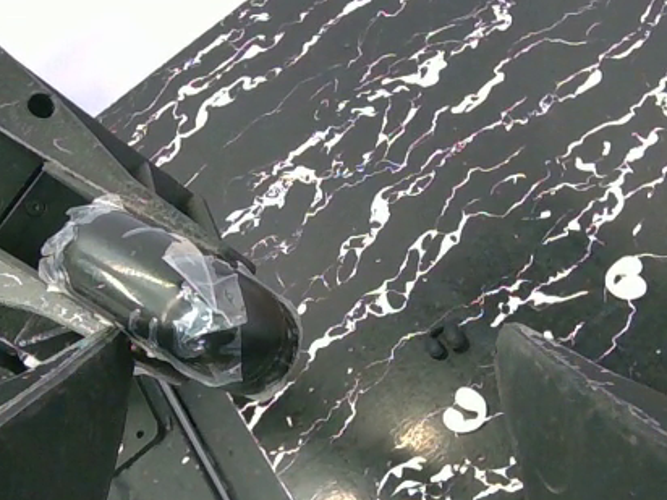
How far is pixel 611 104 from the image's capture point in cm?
47.7

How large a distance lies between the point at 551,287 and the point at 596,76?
0.182m

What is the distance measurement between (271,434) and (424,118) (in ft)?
0.912

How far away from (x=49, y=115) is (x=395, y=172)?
349 millimetres

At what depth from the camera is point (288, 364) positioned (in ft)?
0.462

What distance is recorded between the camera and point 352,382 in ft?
1.429

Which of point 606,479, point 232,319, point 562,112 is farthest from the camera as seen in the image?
point 562,112

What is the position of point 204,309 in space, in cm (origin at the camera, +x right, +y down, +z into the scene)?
(-2.5, 1.2, 12.4)

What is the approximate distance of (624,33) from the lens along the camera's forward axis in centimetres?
50.4

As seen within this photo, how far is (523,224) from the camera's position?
0.452 metres

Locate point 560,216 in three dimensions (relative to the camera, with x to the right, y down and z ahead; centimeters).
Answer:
(15.9, -2.4, 44.7)

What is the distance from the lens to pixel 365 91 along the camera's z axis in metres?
0.559

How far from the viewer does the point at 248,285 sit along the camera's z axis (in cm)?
13.1

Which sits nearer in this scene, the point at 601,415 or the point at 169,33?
the point at 601,415

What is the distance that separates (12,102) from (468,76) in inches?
16.49

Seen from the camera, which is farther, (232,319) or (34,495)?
(232,319)

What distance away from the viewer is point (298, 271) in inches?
19.39

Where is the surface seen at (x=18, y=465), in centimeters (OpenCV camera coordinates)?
(-4.7, 3.2, 9.2)

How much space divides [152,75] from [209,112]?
10.4cm

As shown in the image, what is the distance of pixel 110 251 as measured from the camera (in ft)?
0.445

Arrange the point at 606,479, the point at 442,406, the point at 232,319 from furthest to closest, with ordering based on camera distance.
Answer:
the point at 442,406
the point at 232,319
the point at 606,479

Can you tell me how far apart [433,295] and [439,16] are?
0.275 m

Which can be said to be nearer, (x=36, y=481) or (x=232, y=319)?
(x=36, y=481)
